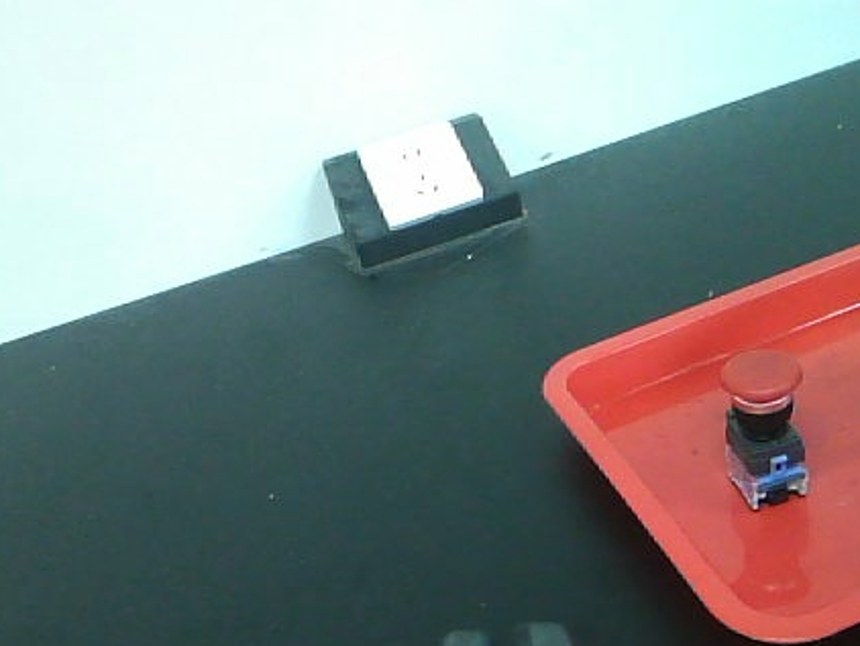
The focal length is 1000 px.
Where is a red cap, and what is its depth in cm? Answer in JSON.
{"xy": [761, 378], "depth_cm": 47.9}
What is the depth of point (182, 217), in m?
0.859
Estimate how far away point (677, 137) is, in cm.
93.2
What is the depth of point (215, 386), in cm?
73.5
